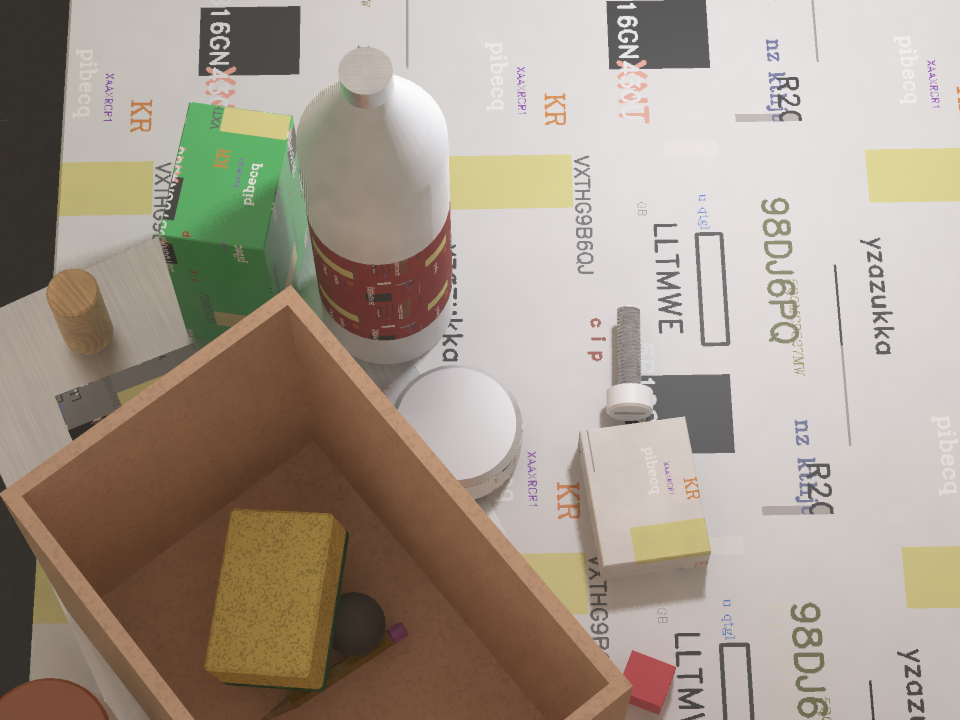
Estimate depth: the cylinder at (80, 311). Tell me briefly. Close to 1.48 m.
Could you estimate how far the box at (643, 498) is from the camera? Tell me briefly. I'd estimate 1.47 m.
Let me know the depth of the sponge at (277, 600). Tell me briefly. I'd estimate 1.39 m.
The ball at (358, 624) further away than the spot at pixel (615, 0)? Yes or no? no
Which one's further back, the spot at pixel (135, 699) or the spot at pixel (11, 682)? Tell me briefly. the spot at pixel (11, 682)
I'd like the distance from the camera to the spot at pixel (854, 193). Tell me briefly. Maybe 1.58 m.
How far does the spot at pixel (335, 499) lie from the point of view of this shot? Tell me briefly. Depth: 1.49 m.
